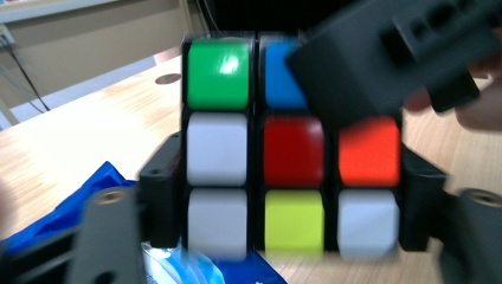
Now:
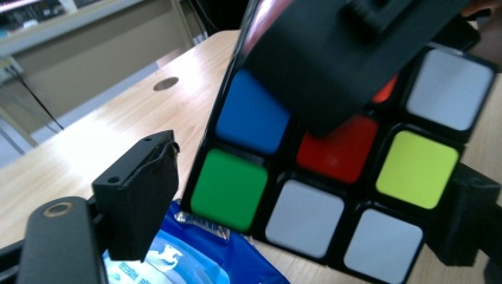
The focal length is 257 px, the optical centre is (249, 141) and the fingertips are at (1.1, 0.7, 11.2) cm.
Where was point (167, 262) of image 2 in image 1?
[161, 251]
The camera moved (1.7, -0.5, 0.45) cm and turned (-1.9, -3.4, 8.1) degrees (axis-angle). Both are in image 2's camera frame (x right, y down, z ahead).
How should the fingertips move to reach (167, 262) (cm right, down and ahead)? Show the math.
Same point in image 1: (161, 251)
Lens distortion: small
Without the rotation = (161, 251) rotated by (1.9, 3.4, -8.1) degrees = (194, 249)
Shift in x = 194 - 167 = 27 px
Pixels from centre = 194 - 249 = -55 px
Depth = (focal length * move right - pixels from centre * move ahead) / shift = (257 * 1.7 - (-55) * 0.45) / 27 = (436.9 - (-24.75)) / 27 = 461.65 / 27 = 17.1 cm
Right of the camera = (x - centre x) * depth / focal length = (167 - 249) * 17.1 / 257 = -5.5 cm
Down from the camera = (y - centre y) * depth / focal length = (262 - 141) * 17.1 / 257 = 8.1 cm
From the fingertips = (right, down, depth) - fingertips = (-5.5, 8.1, 17.1) - (1.1, 0.7, 11.2) = (-6.6, 7.4, 5.9) cm
Between the fingers? no
